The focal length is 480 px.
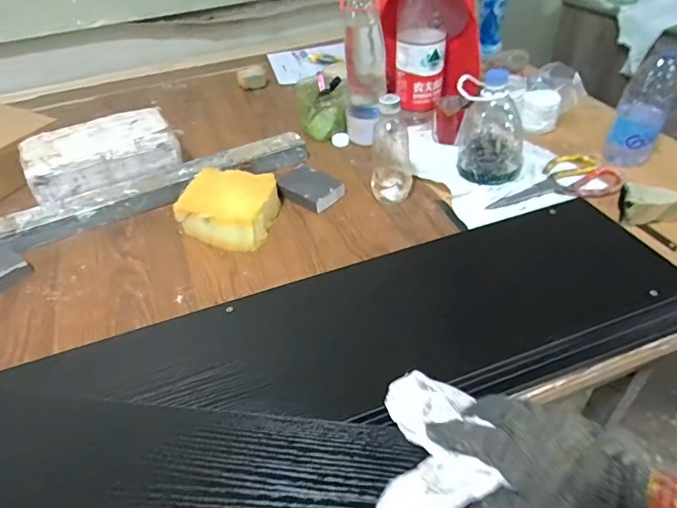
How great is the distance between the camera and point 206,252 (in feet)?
2.323

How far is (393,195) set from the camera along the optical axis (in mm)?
761

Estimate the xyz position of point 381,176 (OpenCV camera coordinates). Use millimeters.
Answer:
(70, -126, 779)

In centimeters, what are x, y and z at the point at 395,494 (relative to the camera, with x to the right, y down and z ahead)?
(4.3, 18.2, 36.0)

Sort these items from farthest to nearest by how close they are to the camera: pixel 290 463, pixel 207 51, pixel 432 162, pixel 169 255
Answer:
pixel 207 51, pixel 432 162, pixel 169 255, pixel 290 463

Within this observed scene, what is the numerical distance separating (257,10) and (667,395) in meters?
1.688

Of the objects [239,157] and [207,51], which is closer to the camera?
[239,157]

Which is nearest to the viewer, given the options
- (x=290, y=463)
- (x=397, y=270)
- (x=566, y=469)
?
(x=566, y=469)

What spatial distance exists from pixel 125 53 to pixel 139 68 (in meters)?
0.052

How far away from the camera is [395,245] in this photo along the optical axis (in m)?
0.691

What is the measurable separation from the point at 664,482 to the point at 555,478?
0.071m

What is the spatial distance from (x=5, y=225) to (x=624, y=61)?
1.590 metres

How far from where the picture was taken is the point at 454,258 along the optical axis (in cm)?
94.1

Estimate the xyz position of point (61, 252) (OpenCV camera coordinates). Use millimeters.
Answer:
(-428, -3, 736)

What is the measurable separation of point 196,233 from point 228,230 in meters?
0.070

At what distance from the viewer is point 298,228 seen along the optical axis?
0.743m

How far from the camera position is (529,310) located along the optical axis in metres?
0.881

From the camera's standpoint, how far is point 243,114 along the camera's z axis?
1062mm

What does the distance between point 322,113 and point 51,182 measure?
48.6cm

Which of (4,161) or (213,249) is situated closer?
(213,249)

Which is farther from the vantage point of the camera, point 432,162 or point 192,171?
point 432,162

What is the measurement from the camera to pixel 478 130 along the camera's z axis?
0.808 m

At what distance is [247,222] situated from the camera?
0.683 m
